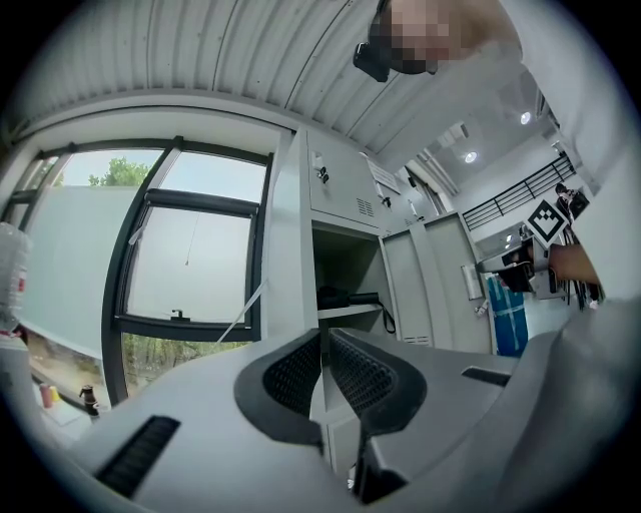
The surface at (347,223) — depth in centimeters? As far as I can tell, the surface at (347,223) is 41.2 cm from the camera.
The surface at (388,146) — depth in centimeters? As far as I can tell, the surface at (388,146) is 160.7 cm from the camera.
The surface at (209,156) — depth in centimeters? As far as I can tell, the surface at (209,156) is 101.6 cm from the camera.
The surface at (286,123) — depth in centimeters? As far as I can tell, the surface at (286,123) is 110.8 cm from the camera.
